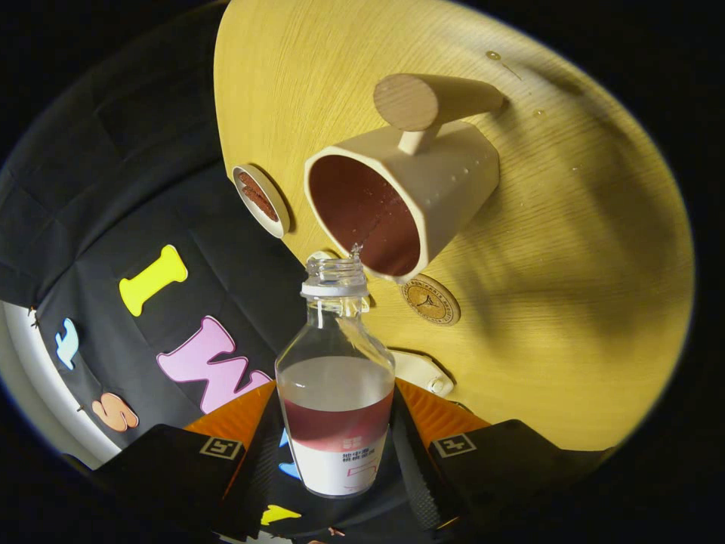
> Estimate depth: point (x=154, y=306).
approximately 58.8 centimetres
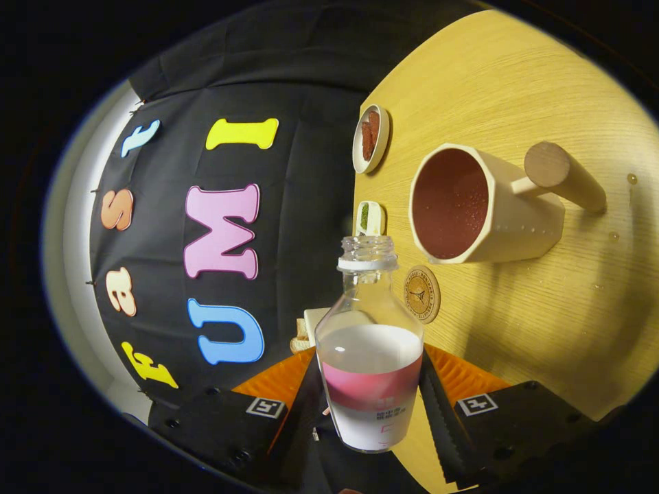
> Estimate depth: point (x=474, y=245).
approximately 8.5 centimetres
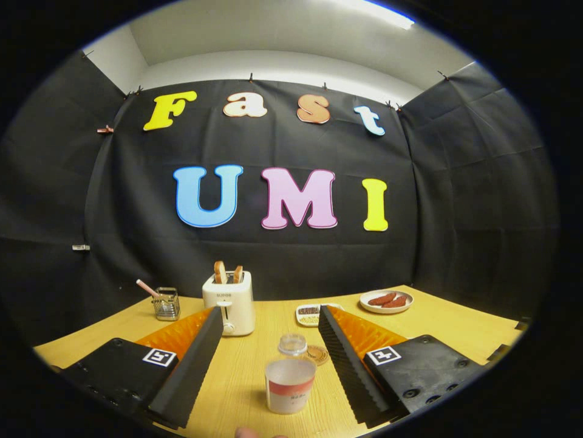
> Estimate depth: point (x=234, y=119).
approximately 82.6 centimetres
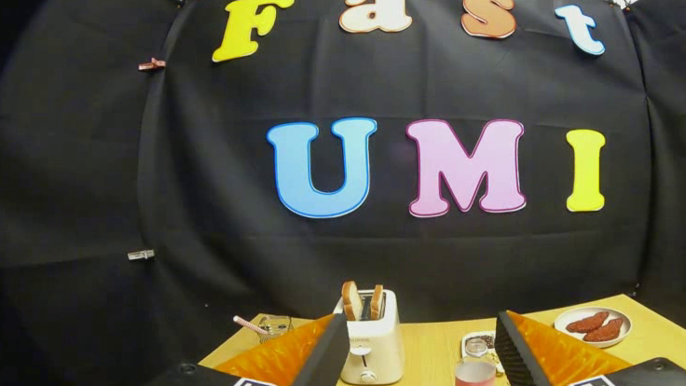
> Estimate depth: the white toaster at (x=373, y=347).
approximately 44.2 centimetres
